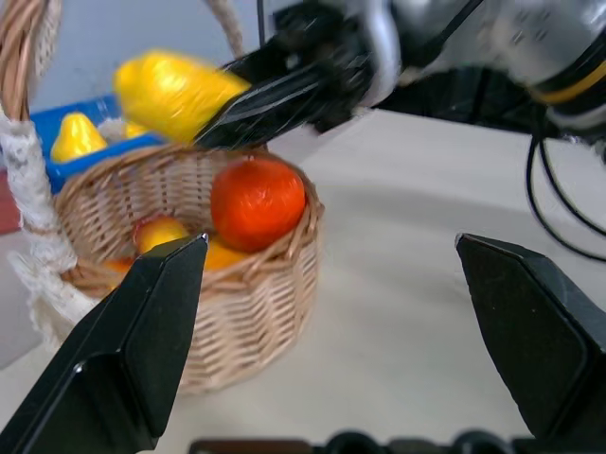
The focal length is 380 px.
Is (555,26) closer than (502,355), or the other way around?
(502,355)

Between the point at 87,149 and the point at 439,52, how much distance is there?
445 mm

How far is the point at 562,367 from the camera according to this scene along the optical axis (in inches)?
2.52

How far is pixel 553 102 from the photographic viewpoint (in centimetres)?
23.5

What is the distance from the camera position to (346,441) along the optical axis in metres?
0.047

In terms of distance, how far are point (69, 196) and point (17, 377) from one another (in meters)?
0.138

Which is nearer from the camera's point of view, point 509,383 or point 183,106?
point 509,383

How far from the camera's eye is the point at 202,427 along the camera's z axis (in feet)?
0.779

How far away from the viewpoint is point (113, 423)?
6.2 centimetres

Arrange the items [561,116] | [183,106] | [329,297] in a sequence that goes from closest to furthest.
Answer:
1. [183,106]
2. [561,116]
3. [329,297]

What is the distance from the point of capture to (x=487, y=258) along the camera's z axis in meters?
0.089

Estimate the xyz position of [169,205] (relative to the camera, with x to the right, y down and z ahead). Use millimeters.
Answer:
(-124, -21, 356)

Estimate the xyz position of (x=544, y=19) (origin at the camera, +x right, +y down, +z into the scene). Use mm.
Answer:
(134, -114, 201)

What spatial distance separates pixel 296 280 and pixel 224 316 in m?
0.055

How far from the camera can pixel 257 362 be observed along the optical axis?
255mm

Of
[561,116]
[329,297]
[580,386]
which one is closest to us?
[580,386]

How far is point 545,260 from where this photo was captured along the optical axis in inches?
3.03

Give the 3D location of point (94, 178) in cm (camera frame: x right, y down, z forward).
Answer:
(-16.0, -3.9, 28.9)

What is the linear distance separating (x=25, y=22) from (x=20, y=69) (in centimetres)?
1.9

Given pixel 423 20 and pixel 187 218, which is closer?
pixel 423 20

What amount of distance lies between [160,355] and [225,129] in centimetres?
12.2

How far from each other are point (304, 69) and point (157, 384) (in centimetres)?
15.5

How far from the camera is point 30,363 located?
279 millimetres
